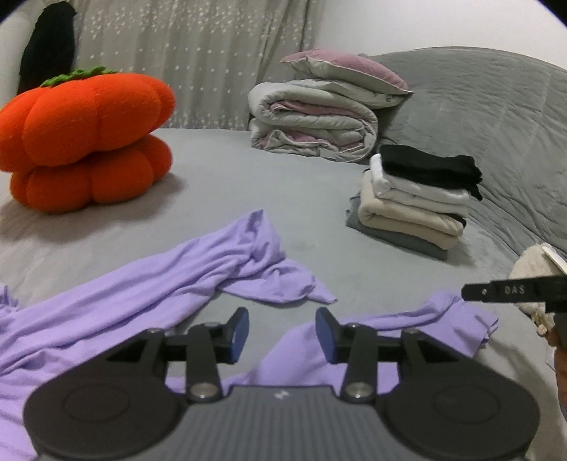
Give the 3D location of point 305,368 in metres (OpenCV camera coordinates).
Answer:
(0.018, 0.092, 0.193)

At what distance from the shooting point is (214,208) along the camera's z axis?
44.2 centimetres

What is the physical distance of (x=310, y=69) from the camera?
1.041 metres

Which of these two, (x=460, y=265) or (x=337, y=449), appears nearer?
(x=337, y=449)

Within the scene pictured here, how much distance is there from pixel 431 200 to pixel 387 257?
127mm

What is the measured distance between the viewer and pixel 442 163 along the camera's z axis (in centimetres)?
38.0

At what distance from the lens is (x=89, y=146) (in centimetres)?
29.6

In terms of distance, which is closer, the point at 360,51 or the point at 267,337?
the point at 267,337

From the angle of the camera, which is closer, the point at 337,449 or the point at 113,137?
the point at 337,449

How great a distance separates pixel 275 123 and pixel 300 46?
1.791 meters

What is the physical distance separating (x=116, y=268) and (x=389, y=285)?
13.48 inches

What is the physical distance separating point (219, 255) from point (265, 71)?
2410 mm

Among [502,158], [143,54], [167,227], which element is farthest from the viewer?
[143,54]

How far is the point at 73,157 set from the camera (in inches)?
11.19

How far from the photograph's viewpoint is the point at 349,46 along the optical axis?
1.510 meters

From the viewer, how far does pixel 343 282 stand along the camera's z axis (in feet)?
1.060

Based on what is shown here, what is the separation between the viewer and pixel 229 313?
0.805ft

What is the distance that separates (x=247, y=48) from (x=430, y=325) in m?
2.474

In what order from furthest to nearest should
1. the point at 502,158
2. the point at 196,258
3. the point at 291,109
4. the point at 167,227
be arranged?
the point at 291,109, the point at 502,158, the point at 167,227, the point at 196,258

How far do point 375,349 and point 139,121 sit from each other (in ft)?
1.406

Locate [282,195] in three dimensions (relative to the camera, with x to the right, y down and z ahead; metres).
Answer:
(-0.001, -0.116, 0.551)

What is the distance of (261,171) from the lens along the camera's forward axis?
691mm

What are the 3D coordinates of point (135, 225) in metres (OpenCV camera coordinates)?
(-0.219, -0.037, 0.351)
